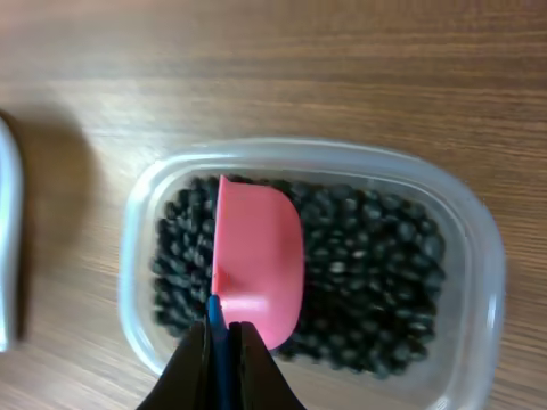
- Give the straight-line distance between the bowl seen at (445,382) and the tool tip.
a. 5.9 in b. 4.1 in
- b.
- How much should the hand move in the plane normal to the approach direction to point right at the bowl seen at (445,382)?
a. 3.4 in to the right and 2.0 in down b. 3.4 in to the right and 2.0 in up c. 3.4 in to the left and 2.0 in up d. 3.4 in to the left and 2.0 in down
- a.
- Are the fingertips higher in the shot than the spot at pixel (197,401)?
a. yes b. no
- a.
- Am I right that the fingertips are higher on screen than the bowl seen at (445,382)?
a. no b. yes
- b.
